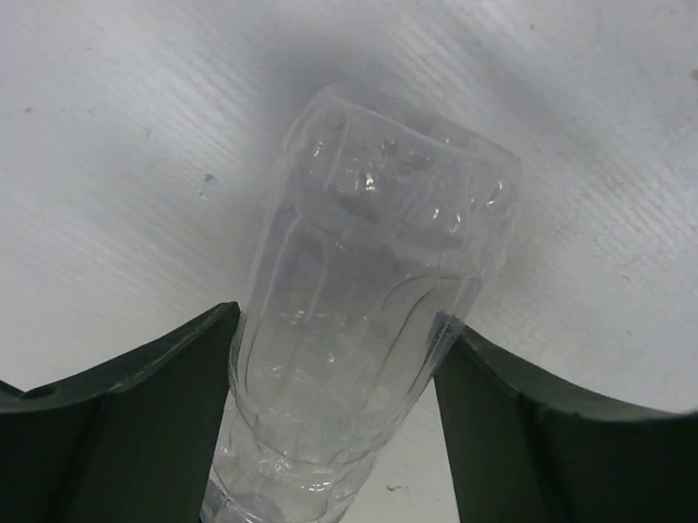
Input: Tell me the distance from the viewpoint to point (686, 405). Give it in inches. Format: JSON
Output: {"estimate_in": 7.3}
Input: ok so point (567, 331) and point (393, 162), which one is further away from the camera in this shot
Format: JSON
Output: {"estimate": "point (567, 331)"}
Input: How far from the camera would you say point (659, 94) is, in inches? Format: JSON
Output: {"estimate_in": 4.9}
